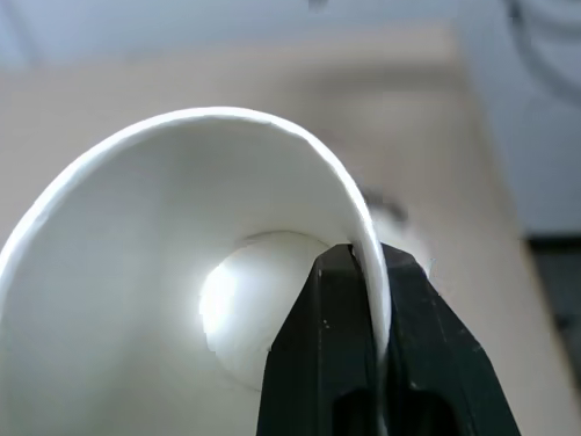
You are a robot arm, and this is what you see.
If I'm looking through this camera, how far away is the point at (x=229, y=377)? (Unit: m) Number only. -> 0.126
So which is further, the point at (x=256, y=310) or the point at (x=162, y=123)? -> point at (x=256, y=310)
The point at (x=160, y=329) nearer to the lens than the point at (x=216, y=118)? Write 1 for yes and 0 for no. -> 0
What's the depth of the point at (x=222, y=382) in this frame? (Unit: m) Number only. -> 0.124
